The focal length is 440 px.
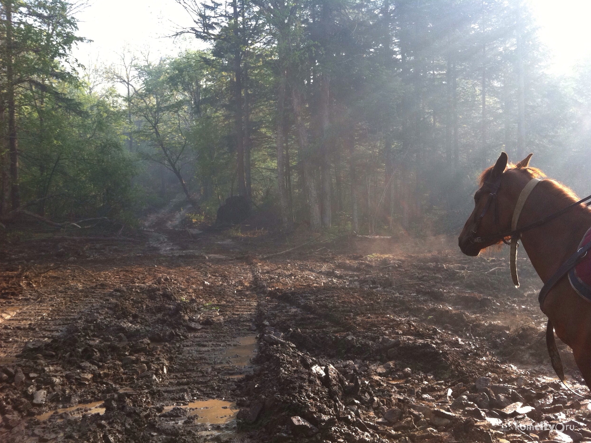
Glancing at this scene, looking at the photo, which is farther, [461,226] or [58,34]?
[461,226]

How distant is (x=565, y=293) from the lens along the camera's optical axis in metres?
3.14

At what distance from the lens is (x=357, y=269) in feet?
48.2

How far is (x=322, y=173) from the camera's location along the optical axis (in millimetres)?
26077

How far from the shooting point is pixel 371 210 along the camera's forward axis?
98.2 ft

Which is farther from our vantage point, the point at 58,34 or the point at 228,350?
the point at 58,34

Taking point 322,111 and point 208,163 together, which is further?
point 208,163

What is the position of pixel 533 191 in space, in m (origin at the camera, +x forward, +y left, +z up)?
(3.60, -1.95, 0.25)

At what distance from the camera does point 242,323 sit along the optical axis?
27.6ft

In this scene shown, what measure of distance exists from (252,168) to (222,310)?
32267 millimetres

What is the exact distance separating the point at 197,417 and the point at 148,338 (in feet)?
10.2

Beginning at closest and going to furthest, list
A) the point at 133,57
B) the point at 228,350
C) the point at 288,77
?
the point at 228,350, the point at 288,77, the point at 133,57

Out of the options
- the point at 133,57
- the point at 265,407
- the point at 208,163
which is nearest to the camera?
the point at 265,407

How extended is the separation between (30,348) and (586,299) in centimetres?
685

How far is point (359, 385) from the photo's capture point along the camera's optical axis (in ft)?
15.9

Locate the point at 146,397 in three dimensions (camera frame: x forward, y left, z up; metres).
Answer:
(5.00, 1.70, -2.00)

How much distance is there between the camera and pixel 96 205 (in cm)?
2606

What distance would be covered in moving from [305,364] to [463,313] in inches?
160

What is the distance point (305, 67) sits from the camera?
950 inches

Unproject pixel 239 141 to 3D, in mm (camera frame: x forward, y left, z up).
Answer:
(31785, 4073, 5814)

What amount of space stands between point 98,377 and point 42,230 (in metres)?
17.2

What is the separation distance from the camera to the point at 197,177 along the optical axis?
129 ft

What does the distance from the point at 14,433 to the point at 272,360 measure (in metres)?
2.81
